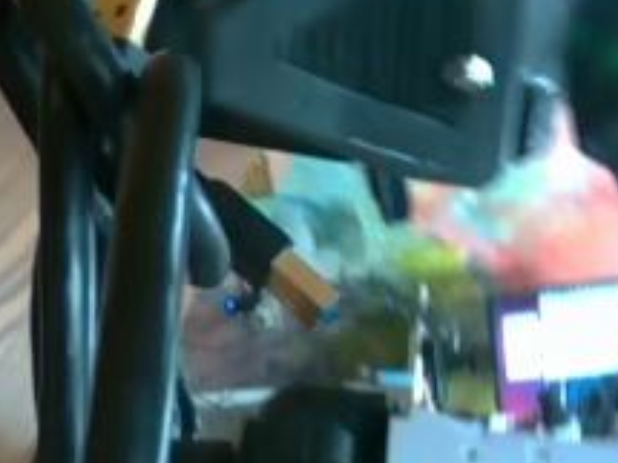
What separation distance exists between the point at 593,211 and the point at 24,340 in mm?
2316

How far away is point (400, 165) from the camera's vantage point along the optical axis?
0.638 ft

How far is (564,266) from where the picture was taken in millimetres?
2626

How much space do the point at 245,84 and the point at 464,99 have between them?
0.171 ft

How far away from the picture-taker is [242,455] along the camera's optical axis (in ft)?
1.527

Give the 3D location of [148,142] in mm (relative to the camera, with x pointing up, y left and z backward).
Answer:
(8, 14, -78)

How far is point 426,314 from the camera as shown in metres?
2.615

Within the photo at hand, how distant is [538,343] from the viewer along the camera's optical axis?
257.2 centimetres

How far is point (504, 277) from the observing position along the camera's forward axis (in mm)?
2650

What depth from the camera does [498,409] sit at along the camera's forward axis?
101.49 inches

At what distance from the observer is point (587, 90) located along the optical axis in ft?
0.976

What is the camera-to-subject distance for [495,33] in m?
0.198

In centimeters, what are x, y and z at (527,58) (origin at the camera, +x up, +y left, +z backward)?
(3.5, -4.4, -21.0)

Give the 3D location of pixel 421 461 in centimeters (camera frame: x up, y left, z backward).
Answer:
(-10.5, -4.9, -43.9)
